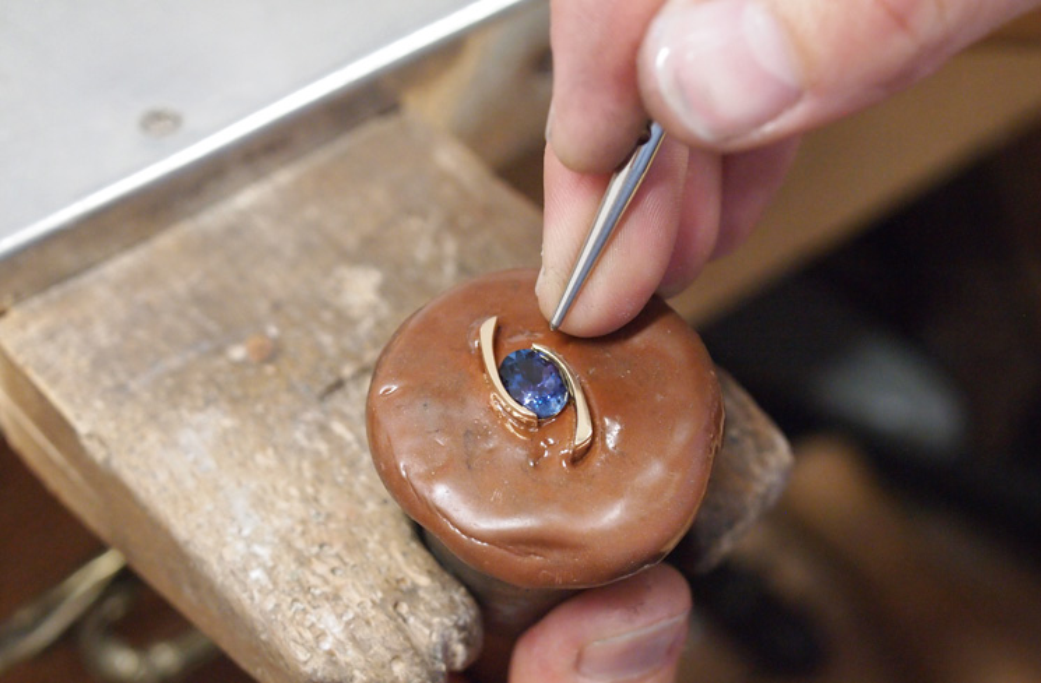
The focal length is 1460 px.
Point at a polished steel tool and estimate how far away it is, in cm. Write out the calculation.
Pixel: (609, 215)
Edge pixels: (551, 328), (657, 125)
Span in pixels = √((657 − 551)² + (328 − 125)²) = 229 px
Real span ≈ 2.7 cm
Depth = focal length × real span / span in pixels = 1460 × 2.7 / 229 = 17.2 cm
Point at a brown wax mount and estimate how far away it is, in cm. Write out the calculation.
Pixel: (537, 468)
Edge pixels: (369, 404), (707, 471)
Span in pixels = √((707 − 369)² + (471 − 404)²) = 345 px
Real span ≈ 3.8 cm
Depth = focal length × real span / span in pixels = 1460 × 3.8 / 345 = 16.1 cm
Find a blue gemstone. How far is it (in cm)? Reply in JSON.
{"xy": [534, 382], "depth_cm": 16.5}
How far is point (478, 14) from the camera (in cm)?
22.4
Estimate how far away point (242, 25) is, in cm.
22.4
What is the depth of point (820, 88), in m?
0.155
